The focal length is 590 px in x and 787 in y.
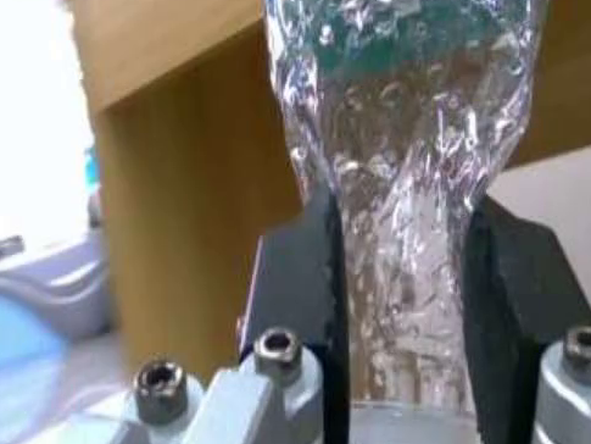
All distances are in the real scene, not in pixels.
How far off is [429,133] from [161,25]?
341 mm

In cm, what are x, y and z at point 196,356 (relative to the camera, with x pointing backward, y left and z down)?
(-50.9, 8.2, 8.6)

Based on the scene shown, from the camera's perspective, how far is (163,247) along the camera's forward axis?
49.9 cm

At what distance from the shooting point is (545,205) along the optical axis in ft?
2.86

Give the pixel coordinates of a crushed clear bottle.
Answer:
(403,32)

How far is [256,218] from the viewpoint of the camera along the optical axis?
595mm

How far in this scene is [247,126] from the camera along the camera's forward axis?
59.3cm

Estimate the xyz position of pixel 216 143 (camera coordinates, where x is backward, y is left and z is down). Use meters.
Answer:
(-0.559, 0.072, -0.055)

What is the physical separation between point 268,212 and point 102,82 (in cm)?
20.3

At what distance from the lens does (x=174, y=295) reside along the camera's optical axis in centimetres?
50.0

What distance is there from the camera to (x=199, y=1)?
400 millimetres

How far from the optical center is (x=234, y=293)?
557 mm

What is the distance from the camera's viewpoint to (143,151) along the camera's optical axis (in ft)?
1.62
